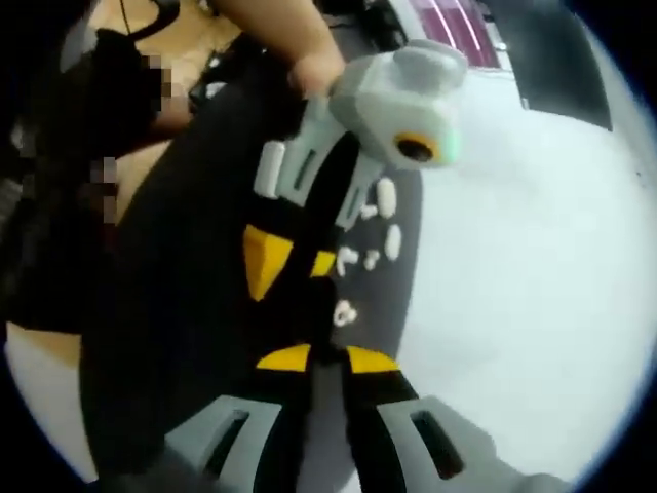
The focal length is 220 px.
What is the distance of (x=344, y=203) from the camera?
154 mm

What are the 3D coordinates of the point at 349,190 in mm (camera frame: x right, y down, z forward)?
(15, -41, 153)

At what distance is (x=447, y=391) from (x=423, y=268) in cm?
41.1

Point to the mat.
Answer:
[185,308]

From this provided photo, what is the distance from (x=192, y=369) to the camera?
0.099 m

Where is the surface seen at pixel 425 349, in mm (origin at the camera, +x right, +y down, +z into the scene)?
(289, 307, 560)

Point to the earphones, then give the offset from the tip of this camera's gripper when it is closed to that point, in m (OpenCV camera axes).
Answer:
(344,313), offset (0.006, 0.021, 0.118)

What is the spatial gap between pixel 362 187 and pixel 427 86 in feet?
0.311

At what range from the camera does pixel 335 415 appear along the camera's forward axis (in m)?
0.255

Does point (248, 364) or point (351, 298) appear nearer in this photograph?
point (248, 364)

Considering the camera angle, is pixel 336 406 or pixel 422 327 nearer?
pixel 336 406

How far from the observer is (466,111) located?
0.846 meters

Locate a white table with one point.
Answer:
(513, 308)

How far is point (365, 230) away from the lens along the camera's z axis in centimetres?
30.3

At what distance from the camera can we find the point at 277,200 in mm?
114

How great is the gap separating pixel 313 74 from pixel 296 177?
79 mm

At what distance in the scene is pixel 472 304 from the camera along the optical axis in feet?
1.773

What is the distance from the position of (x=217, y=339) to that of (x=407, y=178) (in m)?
0.558

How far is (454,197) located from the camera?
0.716m

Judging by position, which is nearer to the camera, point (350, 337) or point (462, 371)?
point (350, 337)
